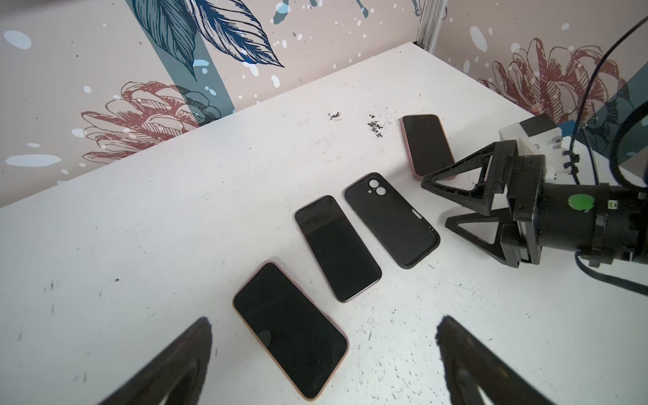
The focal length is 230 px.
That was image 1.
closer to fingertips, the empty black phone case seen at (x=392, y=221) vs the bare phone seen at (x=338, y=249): The bare phone.
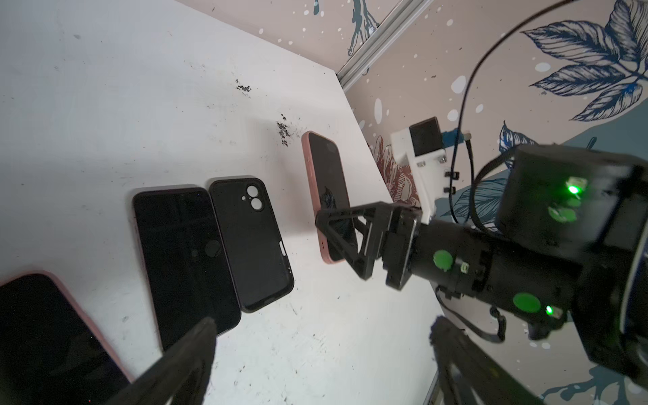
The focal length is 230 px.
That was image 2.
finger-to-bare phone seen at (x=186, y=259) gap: 190 mm.
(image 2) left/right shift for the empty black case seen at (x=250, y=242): Left: 86 mm.
